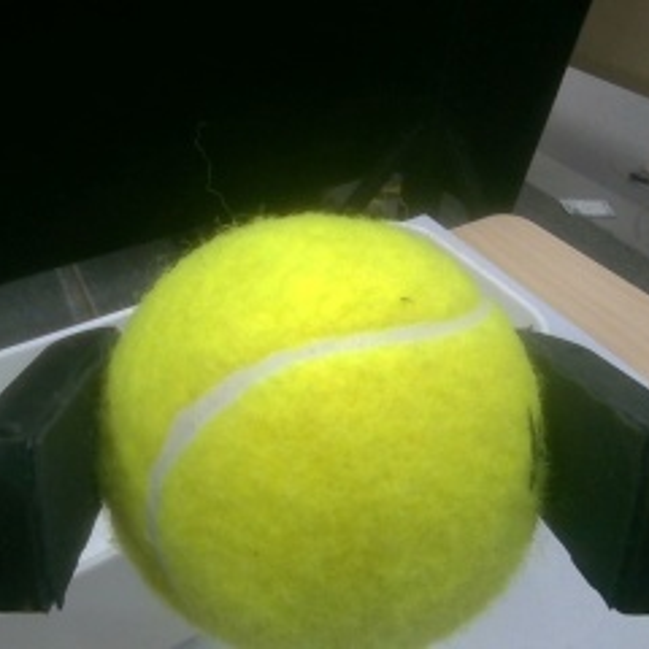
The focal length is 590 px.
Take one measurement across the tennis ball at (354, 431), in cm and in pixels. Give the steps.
Real size ≈ 5.9 cm
Opposite edges: (104, 431), (534, 431)
Size in pixels = 534 - 104 = 430 px
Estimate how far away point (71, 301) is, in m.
1.386
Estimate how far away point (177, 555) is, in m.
0.073
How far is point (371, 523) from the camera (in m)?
0.069
